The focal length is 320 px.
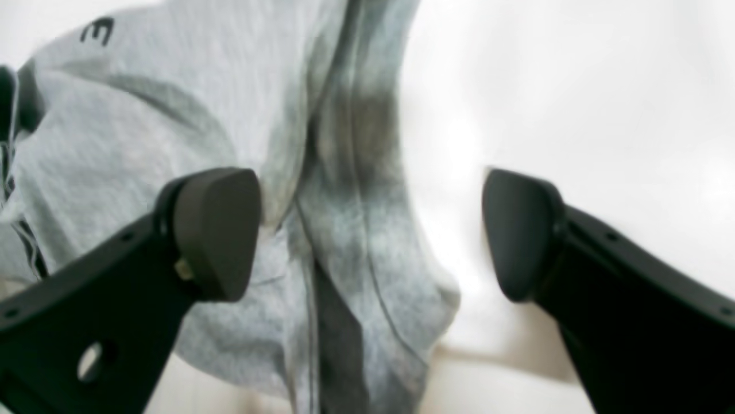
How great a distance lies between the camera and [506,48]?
0.120 meters

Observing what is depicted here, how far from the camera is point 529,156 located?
4.79 inches
